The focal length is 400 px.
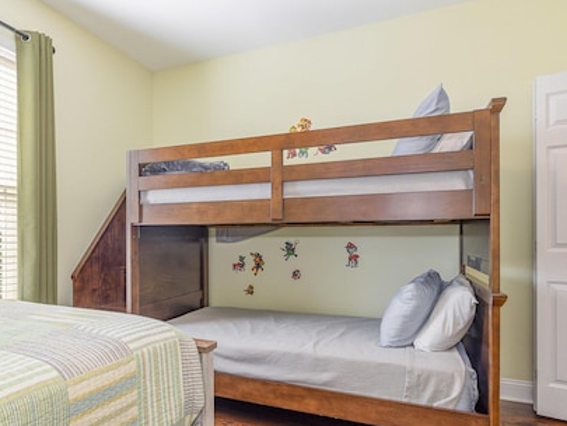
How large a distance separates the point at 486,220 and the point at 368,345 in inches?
31.7

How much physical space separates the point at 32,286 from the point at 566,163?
2983 mm

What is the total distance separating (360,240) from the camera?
2874 mm

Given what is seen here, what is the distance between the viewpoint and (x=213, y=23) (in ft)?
9.15

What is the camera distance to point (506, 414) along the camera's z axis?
236 centimetres

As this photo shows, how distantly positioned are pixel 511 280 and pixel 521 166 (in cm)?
69

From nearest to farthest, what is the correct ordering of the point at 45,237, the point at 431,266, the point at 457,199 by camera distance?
the point at 457,199 < the point at 45,237 < the point at 431,266

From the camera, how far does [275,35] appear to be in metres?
3.02

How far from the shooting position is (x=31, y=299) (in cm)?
207

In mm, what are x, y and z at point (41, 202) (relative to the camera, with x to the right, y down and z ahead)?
(-1411, -61, 2168)

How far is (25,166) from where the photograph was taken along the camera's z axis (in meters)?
2.13

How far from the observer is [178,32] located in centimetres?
289

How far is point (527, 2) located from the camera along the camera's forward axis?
105 inches

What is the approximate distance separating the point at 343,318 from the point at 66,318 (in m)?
1.91

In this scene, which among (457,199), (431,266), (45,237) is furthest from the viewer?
(431,266)

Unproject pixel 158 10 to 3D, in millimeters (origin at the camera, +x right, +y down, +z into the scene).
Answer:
(-818, -1302, 2590)

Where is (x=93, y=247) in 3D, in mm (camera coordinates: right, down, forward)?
(-1260, 227, 2485)

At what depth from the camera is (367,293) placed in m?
2.84

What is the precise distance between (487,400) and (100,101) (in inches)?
115

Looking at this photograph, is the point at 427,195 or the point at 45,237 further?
the point at 45,237

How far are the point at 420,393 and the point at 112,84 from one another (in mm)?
2871

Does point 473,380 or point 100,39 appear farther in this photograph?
point 100,39
